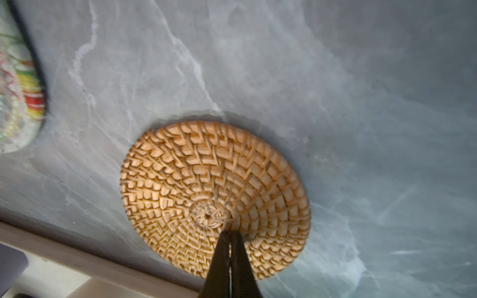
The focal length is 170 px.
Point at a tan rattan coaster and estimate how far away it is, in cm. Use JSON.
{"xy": [214, 185], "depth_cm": 8.5}
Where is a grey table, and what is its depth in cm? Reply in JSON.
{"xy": [361, 103], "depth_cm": 6.3}
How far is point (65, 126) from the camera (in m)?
0.093
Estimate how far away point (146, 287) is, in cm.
12.6
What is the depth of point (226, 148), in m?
0.076
